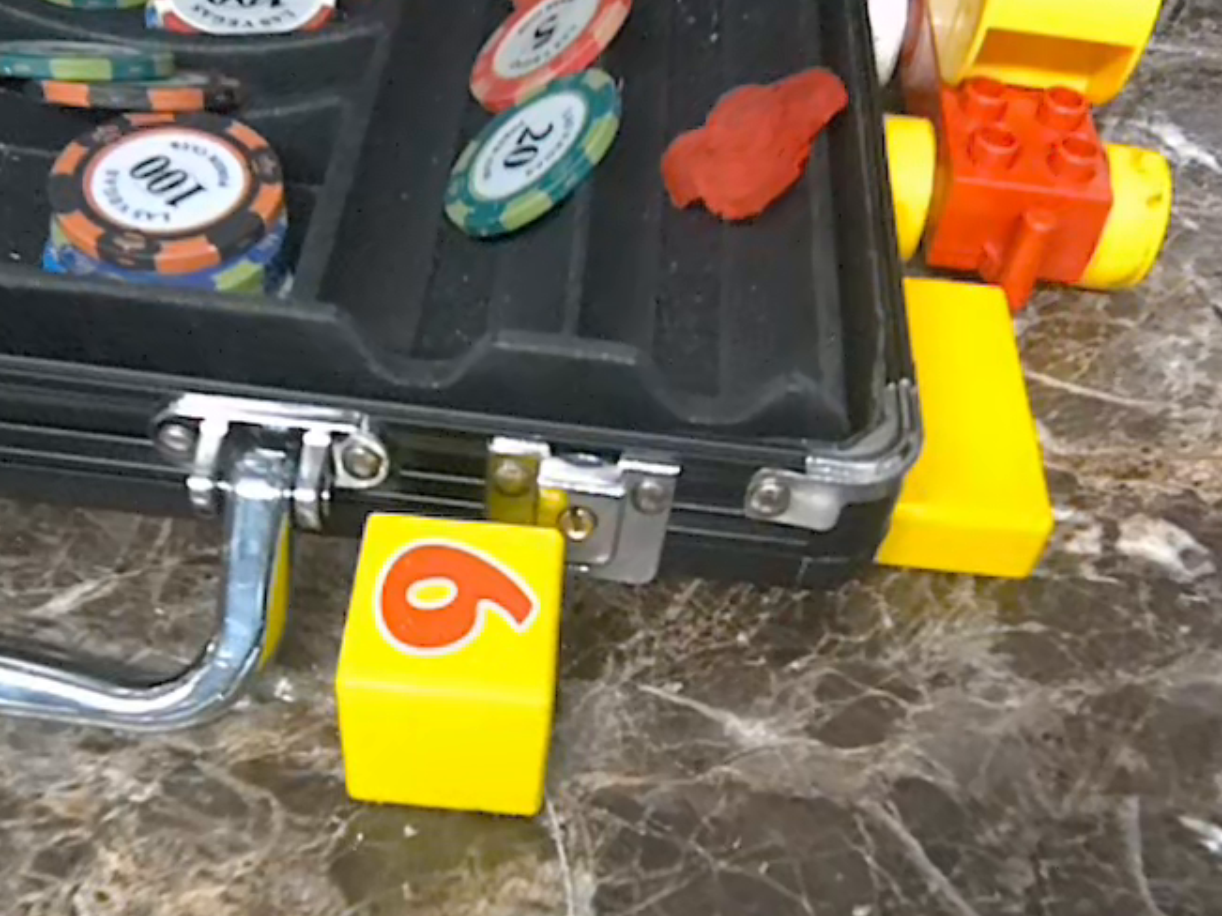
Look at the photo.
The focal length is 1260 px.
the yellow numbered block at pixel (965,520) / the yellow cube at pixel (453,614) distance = 0.087 meters
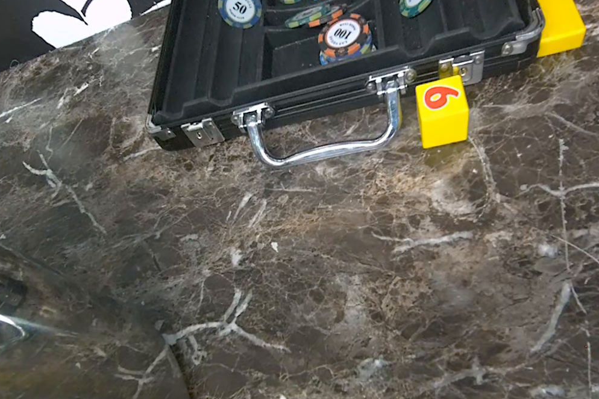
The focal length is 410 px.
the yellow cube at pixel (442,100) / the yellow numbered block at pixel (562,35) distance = 0.087 meters
